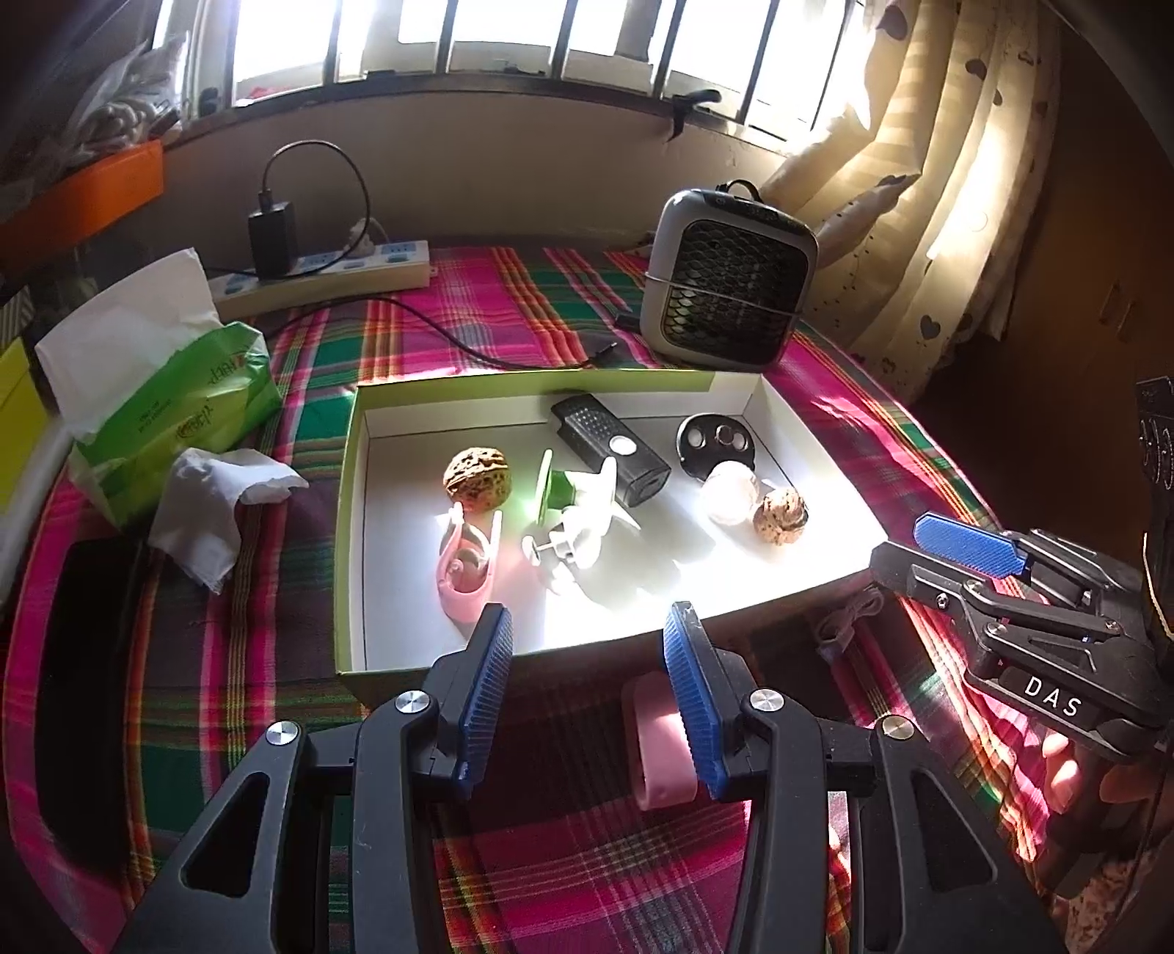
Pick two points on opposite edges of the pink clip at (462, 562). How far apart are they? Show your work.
True size ≈ 2.1 cm
Edge pixels: (439, 558), (494, 569)
Size in the image = √((494 - 439)² + (569 - 558)²) = 56 px
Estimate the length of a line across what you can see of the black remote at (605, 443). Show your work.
True size ≈ 6.7 cm
Edge pixels: (562, 400), (655, 493)
Size in the image = √((655 - 562)² + (493 - 400)²) = 132 px
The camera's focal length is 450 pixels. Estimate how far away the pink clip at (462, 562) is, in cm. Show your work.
Depth = focal length × true size / size in the image = 450 × 2.1 / 56 = 16.9 cm
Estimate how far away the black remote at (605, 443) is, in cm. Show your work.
Depth = focal length × true size / size in the image = 450 × 6.7 / 132 = 22.8 cm
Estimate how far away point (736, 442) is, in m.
0.24
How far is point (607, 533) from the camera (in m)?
0.21
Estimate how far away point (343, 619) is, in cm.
12.9
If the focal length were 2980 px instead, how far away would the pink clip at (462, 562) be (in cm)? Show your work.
Depth = focal length × true size / size in the image = 2980 × 2.1 / 56 = 111.8 cm
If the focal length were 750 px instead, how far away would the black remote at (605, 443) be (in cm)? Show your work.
Depth = focal length × true size / size in the image = 750 × 6.7 / 132 = 38.1 cm
